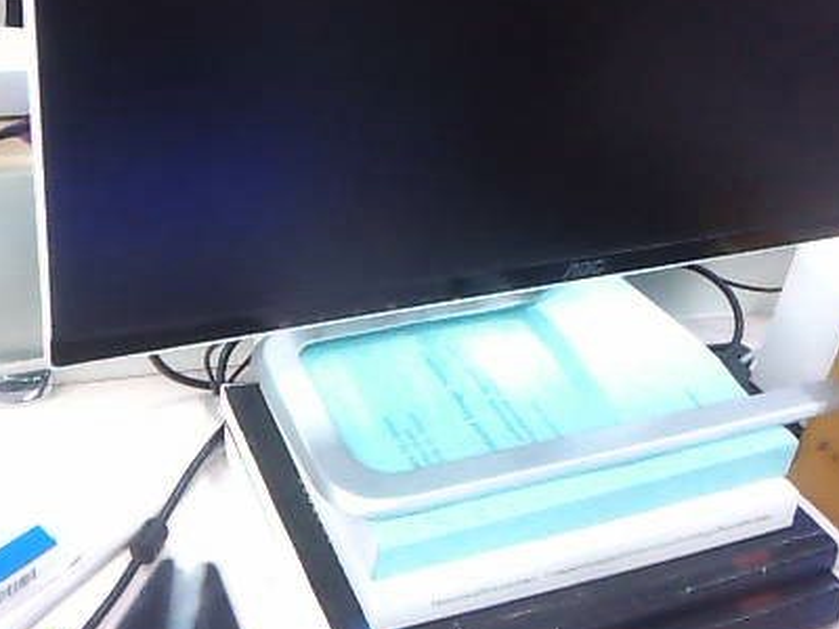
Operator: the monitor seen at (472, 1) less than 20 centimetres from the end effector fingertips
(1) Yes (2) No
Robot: 2
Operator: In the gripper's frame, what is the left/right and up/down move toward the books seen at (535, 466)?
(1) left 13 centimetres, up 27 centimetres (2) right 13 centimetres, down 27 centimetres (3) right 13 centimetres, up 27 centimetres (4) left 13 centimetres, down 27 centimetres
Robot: 2
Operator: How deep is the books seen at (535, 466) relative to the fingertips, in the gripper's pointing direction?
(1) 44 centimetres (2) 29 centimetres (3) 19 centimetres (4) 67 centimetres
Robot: 2
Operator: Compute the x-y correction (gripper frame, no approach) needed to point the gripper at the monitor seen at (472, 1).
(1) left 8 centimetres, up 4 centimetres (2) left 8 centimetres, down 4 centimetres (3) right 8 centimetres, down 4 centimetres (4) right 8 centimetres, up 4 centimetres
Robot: 3
